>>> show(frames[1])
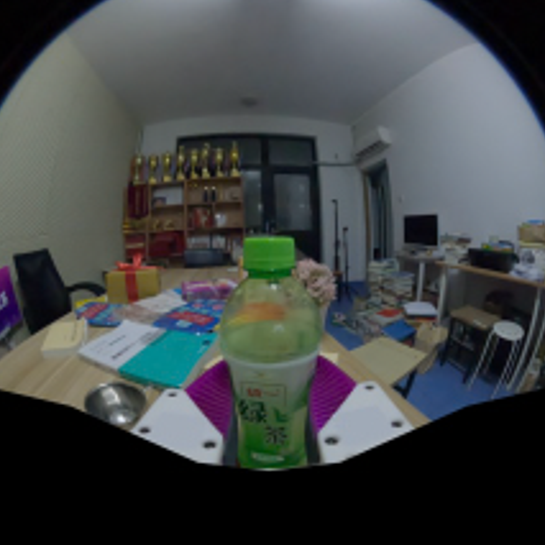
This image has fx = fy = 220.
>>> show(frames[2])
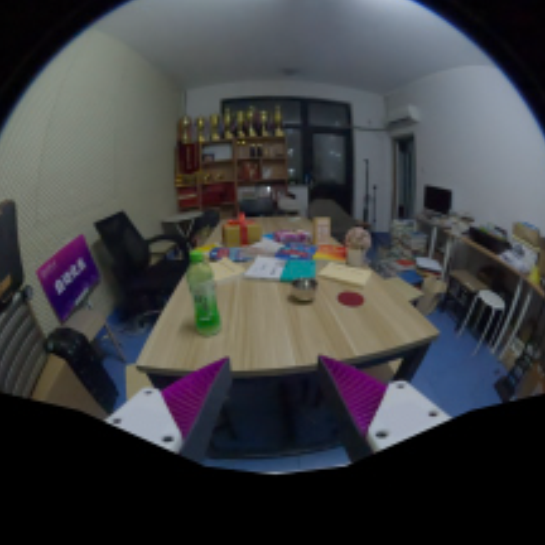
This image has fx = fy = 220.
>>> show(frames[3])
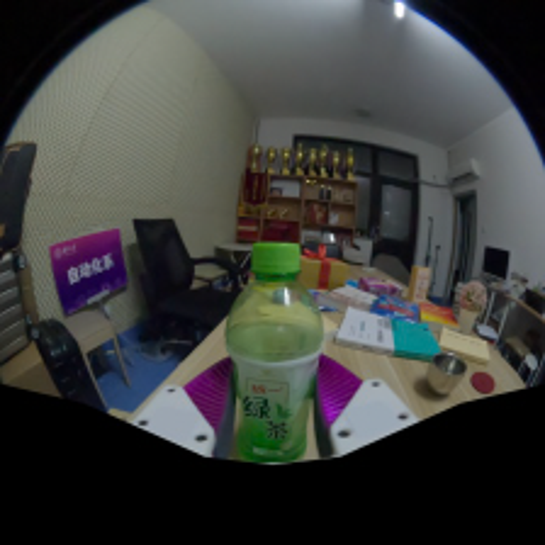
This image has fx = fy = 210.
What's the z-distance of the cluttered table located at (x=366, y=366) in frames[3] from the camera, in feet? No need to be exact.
It's 1 foot away.
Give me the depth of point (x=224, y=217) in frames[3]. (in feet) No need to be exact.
Looks like 9 feet.
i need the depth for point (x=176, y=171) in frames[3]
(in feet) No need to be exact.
Approximately 5 feet.
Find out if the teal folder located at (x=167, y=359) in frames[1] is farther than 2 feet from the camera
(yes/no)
No
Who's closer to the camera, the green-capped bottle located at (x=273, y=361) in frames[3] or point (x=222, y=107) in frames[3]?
Should be the green-capped bottle located at (x=273, y=361) in frames[3].
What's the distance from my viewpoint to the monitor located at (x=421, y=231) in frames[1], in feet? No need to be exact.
The monitor located at (x=421, y=231) in frames[1] sits about 7 feet away.
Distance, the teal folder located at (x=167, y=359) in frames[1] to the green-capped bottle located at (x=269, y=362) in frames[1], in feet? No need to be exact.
Looks like 1 foot.
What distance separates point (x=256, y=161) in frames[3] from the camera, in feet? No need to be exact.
10 feet, roughly.
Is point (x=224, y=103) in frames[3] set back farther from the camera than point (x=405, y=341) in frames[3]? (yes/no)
Yes
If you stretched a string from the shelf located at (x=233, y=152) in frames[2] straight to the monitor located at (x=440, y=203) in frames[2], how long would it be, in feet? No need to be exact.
My estimate is 10 feet.
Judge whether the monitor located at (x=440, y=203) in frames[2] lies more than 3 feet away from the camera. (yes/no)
Yes
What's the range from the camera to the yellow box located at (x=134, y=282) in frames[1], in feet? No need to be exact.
The camera is 2 feet from the yellow box located at (x=134, y=282) in frames[1].
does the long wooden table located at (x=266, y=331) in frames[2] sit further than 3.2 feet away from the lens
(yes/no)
No
